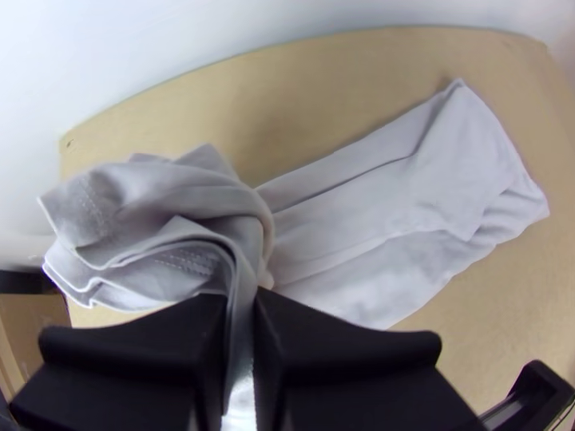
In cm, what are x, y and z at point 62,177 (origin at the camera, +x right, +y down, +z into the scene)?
(-33.4, -6.0, 31.2)

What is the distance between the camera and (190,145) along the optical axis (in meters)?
0.312

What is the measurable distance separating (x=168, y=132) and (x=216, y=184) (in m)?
0.248

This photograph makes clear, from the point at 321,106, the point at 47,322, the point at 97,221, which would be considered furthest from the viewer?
the point at 47,322

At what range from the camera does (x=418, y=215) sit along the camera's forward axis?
278 mm

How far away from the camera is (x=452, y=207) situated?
10.89 inches

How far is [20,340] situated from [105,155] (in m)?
0.947

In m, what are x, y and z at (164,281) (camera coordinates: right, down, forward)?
(-0.049, 0.027, 0.101)

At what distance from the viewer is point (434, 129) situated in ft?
0.951

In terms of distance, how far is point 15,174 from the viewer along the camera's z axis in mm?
334

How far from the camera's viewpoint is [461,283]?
0.885 feet

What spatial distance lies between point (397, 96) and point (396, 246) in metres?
0.199

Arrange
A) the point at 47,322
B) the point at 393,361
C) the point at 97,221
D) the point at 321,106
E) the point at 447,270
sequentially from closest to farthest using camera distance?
1. the point at 393,361
2. the point at 97,221
3. the point at 447,270
4. the point at 321,106
5. the point at 47,322

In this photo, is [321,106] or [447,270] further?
[321,106]

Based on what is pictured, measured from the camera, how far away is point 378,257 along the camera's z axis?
0.887ft

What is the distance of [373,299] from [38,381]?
0.899 feet

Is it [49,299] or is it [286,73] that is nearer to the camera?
[286,73]

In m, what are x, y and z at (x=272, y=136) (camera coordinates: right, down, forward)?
(-0.015, -0.091, 0.312)

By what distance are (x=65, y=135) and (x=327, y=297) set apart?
1.494 feet

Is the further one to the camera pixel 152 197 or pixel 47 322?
pixel 47 322

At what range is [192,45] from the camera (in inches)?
12.24

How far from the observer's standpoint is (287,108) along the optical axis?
0.321 m

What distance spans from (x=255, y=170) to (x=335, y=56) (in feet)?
0.691
